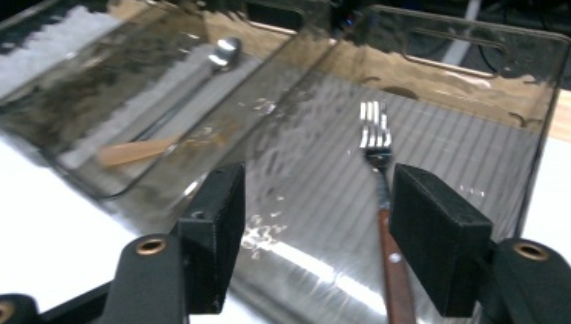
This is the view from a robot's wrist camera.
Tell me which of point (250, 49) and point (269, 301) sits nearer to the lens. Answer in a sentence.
It looks like point (269, 301) is nearer.

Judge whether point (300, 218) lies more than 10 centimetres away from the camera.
yes

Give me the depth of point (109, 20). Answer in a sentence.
I'd say 47.6 centimetres.

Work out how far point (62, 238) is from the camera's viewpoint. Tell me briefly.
About 27.1 centimetres.

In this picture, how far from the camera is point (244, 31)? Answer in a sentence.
I'd say 39.8 centimetres.

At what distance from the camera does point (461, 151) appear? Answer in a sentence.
That's 27.4 centimetres.

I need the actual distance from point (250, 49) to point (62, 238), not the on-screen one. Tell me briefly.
Best guess: 27.9 centimetres.

